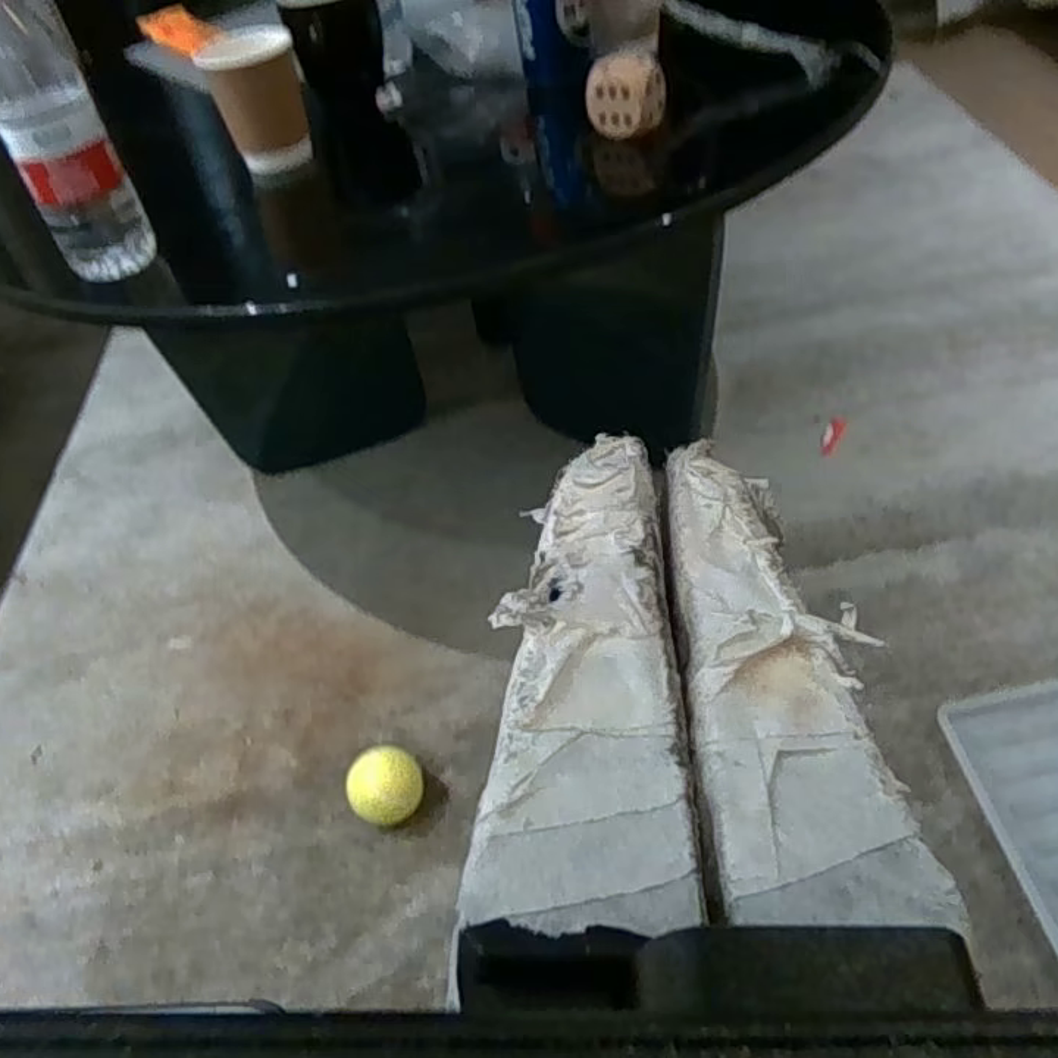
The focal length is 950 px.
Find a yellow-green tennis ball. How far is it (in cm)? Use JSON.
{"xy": [384, 773], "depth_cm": 81.2}
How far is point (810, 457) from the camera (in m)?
1.108
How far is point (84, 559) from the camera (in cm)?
115.2
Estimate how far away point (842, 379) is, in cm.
120.4
